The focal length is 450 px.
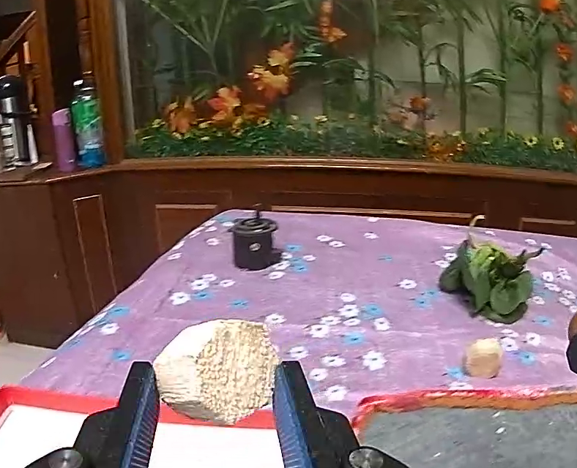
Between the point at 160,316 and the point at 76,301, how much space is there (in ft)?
4.14

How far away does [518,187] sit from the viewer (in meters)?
1.38

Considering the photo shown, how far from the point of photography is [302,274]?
2.052 ft

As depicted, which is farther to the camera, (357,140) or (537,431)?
(357,140)

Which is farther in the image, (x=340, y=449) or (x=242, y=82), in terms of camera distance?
(x=242, y=82)

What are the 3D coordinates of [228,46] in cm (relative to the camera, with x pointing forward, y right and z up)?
(142.1, -18.5, 63.3)

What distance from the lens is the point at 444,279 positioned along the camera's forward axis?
577mm

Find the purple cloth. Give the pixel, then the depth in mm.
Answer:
(347,276), 622 mm

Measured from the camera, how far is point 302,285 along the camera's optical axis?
1.964 feet

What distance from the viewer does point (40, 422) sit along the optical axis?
0.31 meters

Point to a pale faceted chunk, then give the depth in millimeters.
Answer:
(219, 371), 108 millimeters

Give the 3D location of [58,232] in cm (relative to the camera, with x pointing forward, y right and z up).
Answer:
(146.3, -81.2, 1.0)

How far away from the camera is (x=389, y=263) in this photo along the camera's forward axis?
66.5 centimetres

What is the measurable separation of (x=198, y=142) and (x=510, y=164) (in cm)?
109.0

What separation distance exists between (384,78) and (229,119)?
0.54 metres

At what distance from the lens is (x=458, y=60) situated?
4.532 feet

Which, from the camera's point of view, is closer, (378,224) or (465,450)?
(465,450)

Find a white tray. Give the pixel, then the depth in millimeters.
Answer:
[32, 437], 293 millimeters

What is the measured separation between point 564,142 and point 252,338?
5.491ft

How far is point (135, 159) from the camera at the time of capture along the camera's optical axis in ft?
5.04
